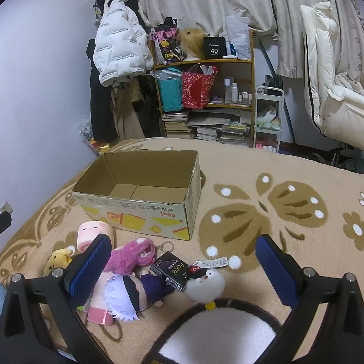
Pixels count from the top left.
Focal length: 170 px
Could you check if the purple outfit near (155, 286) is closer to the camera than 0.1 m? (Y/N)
N

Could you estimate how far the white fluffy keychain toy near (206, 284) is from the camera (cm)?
21.3 cm

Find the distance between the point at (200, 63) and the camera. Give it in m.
0.944 m

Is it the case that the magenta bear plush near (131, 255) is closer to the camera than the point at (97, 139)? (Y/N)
Y

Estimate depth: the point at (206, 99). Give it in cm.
104.8 cm

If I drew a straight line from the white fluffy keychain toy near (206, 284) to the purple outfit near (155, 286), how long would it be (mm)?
82 mm

